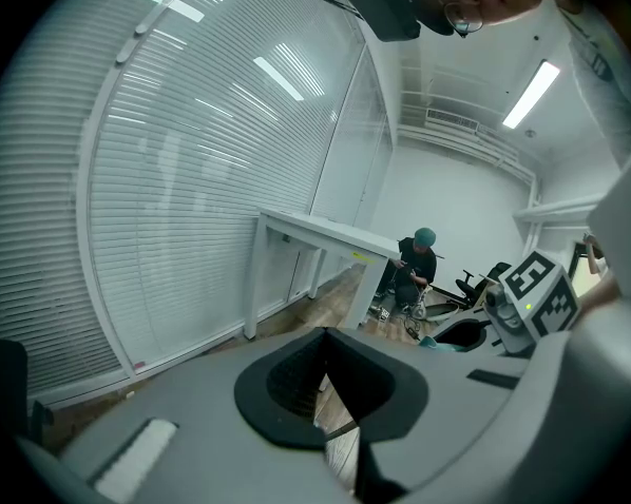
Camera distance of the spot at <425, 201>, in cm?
Estimated at 254 cm.

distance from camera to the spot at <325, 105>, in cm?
Its depth is about 78 cm.

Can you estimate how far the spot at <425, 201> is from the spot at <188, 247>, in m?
Approximately 3.37 m.

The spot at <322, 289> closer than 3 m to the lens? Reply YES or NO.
YES

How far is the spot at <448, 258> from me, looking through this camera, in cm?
Estimated at 244 cm.

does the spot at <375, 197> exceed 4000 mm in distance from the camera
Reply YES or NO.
NO

